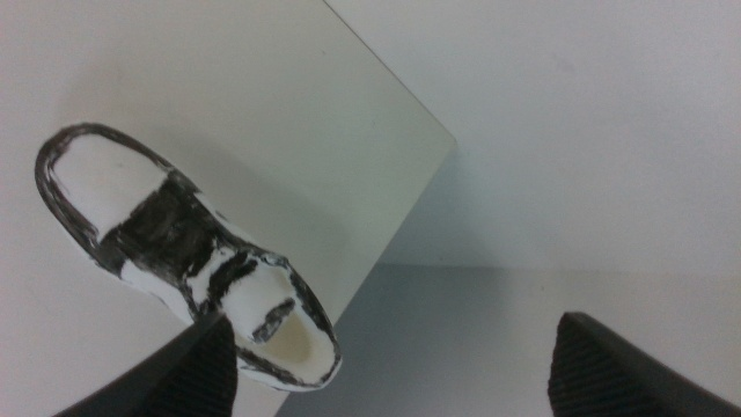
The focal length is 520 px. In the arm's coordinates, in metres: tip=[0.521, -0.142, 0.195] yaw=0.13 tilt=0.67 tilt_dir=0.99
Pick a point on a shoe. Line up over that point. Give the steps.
Shoe: pixel (185, 250)
Spot straight below the gripper: (260, 313)
Offset right in the picture ≈ -0.029 m
Offset up in the picture ≈ 0.026 m
Picture right, in the arm's axes = (cos(yaw), sin(yaw)) = (cos(0.13), sin(0.13)) = (0.992, 0.130)
Picture up, in the arm's axes = (-sin(yaw), cos(yaw)) = (-0.130, 0.992)
Move = offset right × picture right + offset up × picture up = -0.029 × (0.992, 0.130) + 0.026 × (-0.130, 0.992) = (-0.032, 0.022) m
Goal = tip + move = (0.521, -0.142) + (-0.032, 0.022) = (0.489, -0.120) m
Length of the move = √((-0.032)² + 0.022²) = 0.039 m
Lined up before moving (within 0.02 m)? 0.039 ≥ 0.02, so no
